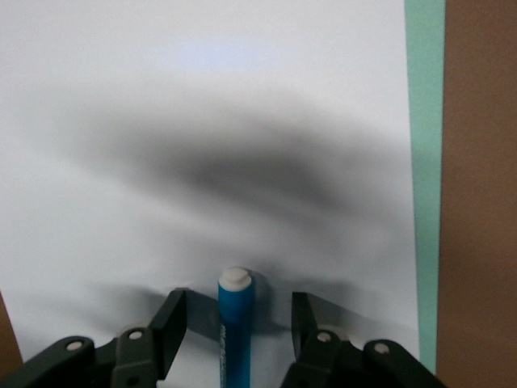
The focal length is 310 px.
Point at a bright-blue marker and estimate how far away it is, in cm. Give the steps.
Pixel: (234, 323)
Edge pixels: (220, 327), (252, 328)
Span in pixels = √((252 - 220)² + (328 - 327)²) = 32 px
Actual span ≈ 1.6 cm
Depth = focal length · actual span / span in pixels = 310 · 1.6 / 32 = 15.5 cm
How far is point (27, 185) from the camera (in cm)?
15.0
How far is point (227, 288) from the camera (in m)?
0.143
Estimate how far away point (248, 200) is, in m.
0.146
